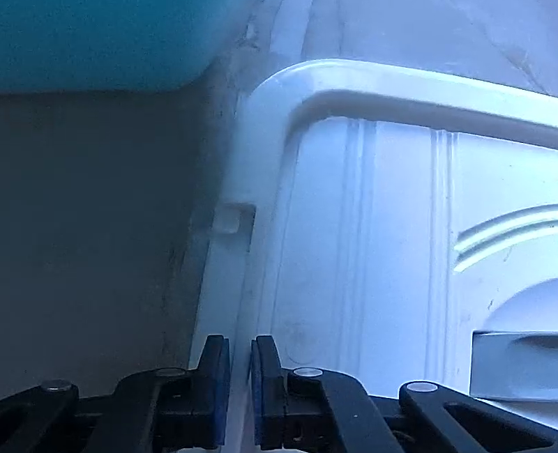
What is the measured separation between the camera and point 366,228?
0.166 meters

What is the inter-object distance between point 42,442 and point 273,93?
128 mm

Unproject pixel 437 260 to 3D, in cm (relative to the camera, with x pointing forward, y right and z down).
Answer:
(16.7, 5.2, 1.1)

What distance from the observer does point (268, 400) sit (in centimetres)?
10.3

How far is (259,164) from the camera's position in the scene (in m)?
0.160

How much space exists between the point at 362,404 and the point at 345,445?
17 millimetres

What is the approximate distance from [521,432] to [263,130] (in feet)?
0.383

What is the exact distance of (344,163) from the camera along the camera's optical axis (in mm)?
171

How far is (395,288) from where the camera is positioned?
0.163 m

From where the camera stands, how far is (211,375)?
0.358ft

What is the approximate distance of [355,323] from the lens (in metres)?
0.159

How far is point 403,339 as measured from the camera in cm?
16.0

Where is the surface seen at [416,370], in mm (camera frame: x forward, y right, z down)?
(158, 44, 46)

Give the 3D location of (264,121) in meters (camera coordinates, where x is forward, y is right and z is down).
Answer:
(0.164, -0.005, -0.033)

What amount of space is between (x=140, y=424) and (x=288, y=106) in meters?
0.115

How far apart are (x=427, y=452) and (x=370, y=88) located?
4.87 inches

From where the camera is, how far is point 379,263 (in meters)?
0.164
